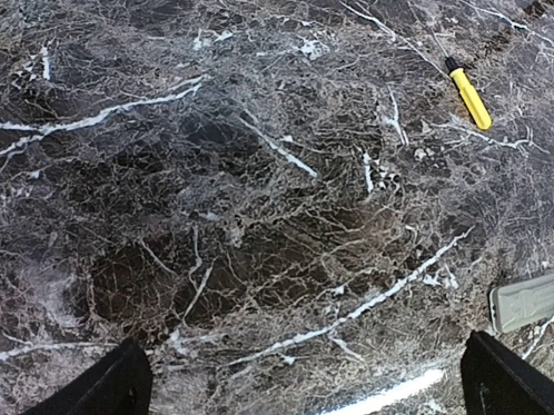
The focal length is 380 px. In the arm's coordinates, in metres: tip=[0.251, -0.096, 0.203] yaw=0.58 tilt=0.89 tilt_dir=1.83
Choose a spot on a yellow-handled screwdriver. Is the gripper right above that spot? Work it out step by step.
Yellow-handled screwdriver: at (467, 91)
Where the gripper would land: (214, 332)
Gap right in the image ≈ 0.283 m
Gap up in the image ≈ 0.259 m
Image right, in the arm's axes = (cos(yaw), sin(yaw)) = (cos(0.58), sin(0.58)) = (0.836, 0.548)
Image up, in the arm's axes = (-sin(yaw), cos(yaw)) = (-0.548, 0.836)
Move = gap right * image right + gap up * image up = 0.283 * (0.836, 0.548) + 0.259 * (-0.548, 0.836) = (0.095, 0.372) m
New position = tip + move = (0.251, -0.096) + (0.095, 0.372) = (0.346, 0.276) m
Length of the move = sqrt(0.095^2 + 0.372^2) = 0.384 m
Lined up (within 0.02 m)? 0.384 >= 0.02, so no
